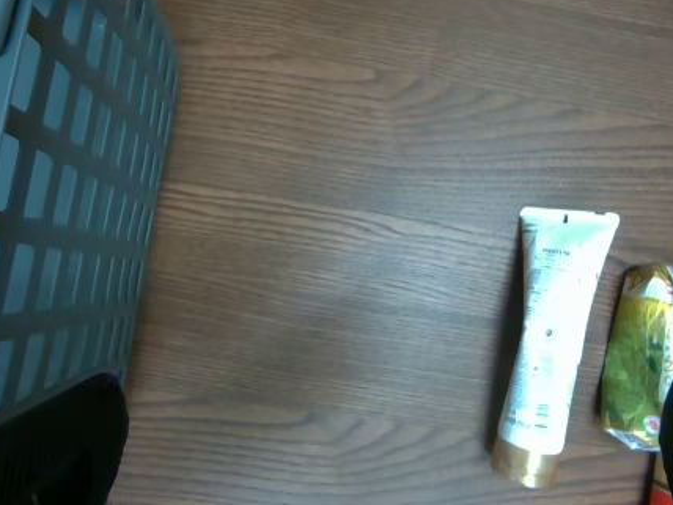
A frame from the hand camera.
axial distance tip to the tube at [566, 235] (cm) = 28.2
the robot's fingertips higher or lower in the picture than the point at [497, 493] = higher
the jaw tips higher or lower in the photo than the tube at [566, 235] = lower
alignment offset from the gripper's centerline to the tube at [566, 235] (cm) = right 14.0, then down 11.1
